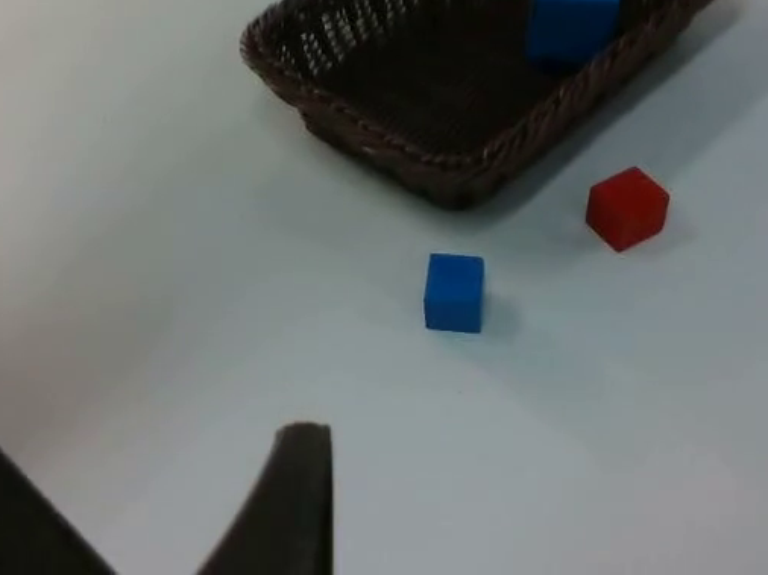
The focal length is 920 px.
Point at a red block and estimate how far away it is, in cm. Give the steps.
Location: (627, 204)
Edges: (590, 227), (665, 190)
Apparent size = sqrt((665 - 590)^2 + (227 - 190)^2) = 84 px
True size ≈ 4.3 cm
Distance from the camera = focal length * true size / apparent size = 920 * 4.3 / 84 = 47.1 cm
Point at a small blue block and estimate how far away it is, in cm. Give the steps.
Location: (456, 278)
Edges: (451, 329), (457, 255)
Apparent size = sqrt((457 - 451)^2 + (329 - 255)^2) = 74 px
True size ≈ 3.8 cm
Distance from the camera = focal length * true size / apparent size = 920 * 3.8 / 74 = 47.2 cm
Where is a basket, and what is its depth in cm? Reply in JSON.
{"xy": [395, 52], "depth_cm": 61.9}
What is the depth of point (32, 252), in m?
0.55
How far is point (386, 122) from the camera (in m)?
0.57
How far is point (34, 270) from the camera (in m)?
0.54
